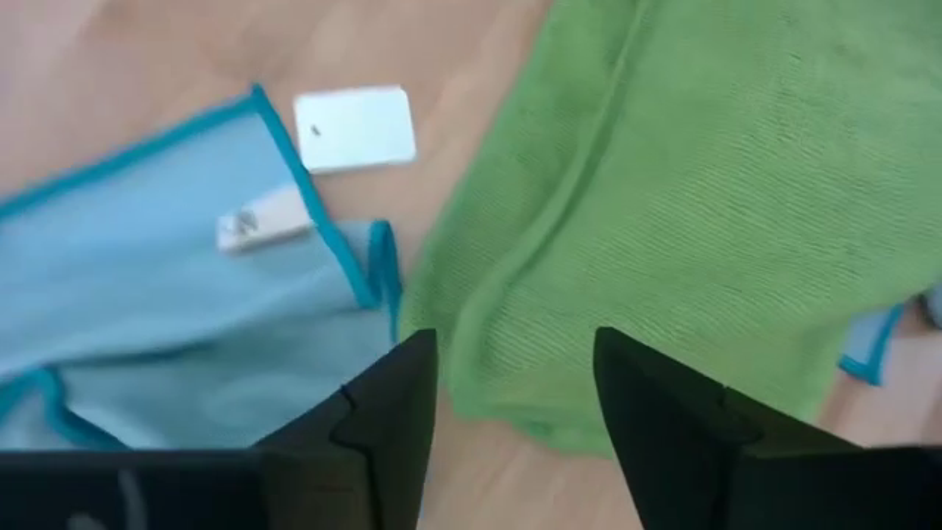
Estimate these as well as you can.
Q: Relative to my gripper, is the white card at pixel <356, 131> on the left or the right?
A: left
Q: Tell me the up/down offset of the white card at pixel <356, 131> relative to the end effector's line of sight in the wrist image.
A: up 4 cm
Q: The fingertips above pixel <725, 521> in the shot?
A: yes
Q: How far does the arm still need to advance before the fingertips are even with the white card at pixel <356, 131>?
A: 12 cm
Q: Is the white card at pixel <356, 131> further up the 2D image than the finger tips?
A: yes
